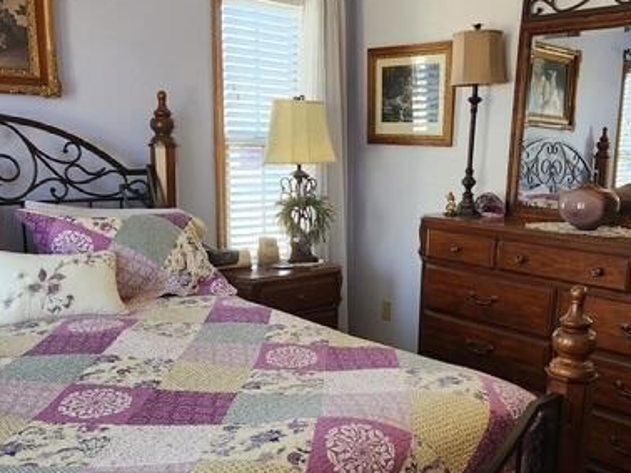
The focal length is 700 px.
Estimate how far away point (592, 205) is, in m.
2.89
